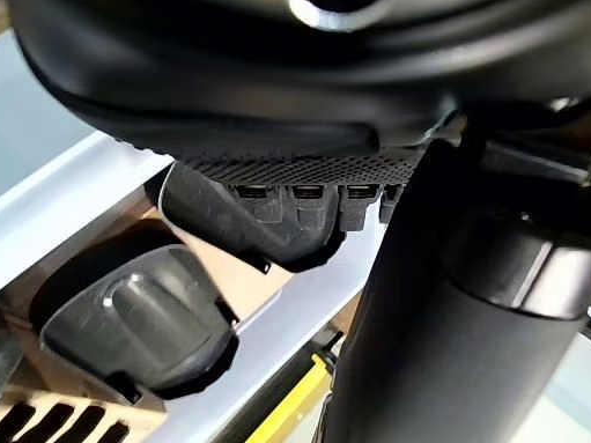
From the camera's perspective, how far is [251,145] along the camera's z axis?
0.063 m

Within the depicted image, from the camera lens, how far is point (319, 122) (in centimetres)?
5.6

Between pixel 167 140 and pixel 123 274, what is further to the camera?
pixel 123 274

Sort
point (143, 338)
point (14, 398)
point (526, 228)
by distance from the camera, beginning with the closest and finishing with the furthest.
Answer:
point (526, 228) < point (14, 398) < point (143, 338)

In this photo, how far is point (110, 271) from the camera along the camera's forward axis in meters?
0.297

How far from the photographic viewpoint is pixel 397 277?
2.28 inches

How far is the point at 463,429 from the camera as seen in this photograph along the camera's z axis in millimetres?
57

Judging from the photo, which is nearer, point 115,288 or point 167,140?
point 167,140

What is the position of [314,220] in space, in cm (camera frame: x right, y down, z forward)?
(0.8, 0.0, 15.5)

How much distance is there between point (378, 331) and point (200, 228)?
0.296 meters

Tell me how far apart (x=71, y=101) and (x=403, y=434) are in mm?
81

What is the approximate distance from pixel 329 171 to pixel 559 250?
0.172ft

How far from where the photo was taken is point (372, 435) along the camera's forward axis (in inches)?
2.53

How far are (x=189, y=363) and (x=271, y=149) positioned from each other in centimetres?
39.7

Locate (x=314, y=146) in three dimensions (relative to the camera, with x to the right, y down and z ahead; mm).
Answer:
(3, -13, 62)

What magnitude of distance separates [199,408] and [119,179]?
402mm

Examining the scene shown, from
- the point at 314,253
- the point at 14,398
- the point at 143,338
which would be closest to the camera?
the point at 14,398

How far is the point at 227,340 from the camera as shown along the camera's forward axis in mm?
438

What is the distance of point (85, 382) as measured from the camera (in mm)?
329

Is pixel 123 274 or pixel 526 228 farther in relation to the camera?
pixel 123 274

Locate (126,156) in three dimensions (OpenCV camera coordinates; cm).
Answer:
(-9.2, -3.5, 20.8)

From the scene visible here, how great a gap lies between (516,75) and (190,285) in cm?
34.2

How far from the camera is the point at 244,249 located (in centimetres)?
39.1
